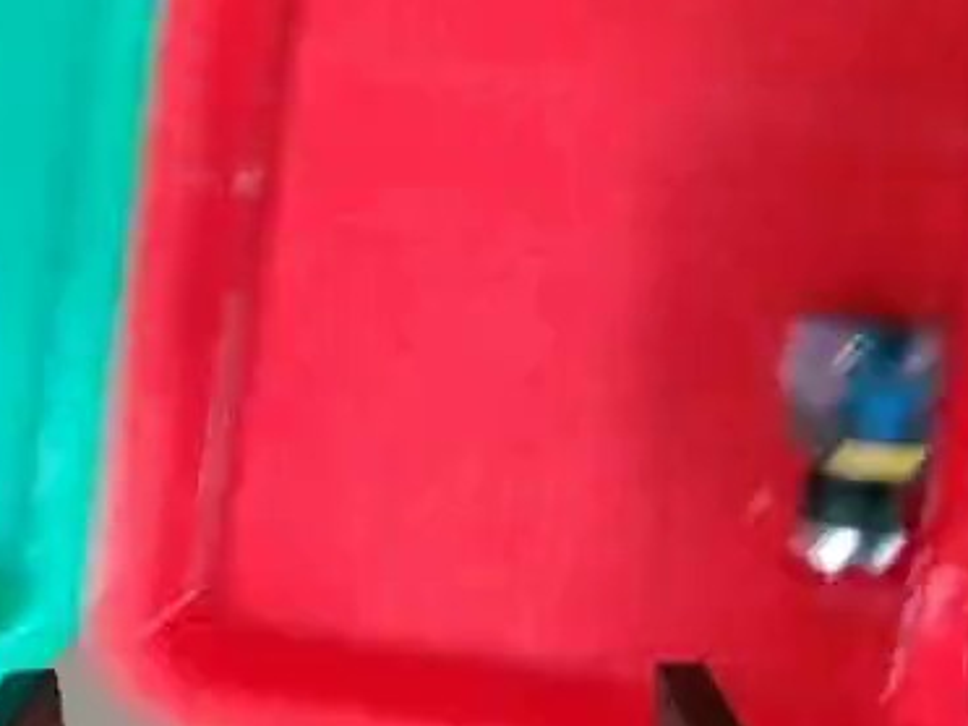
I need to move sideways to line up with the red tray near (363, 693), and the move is 1 cm left.
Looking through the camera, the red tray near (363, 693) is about 29 cm away.
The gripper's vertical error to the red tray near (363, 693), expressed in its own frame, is 7 cm down.
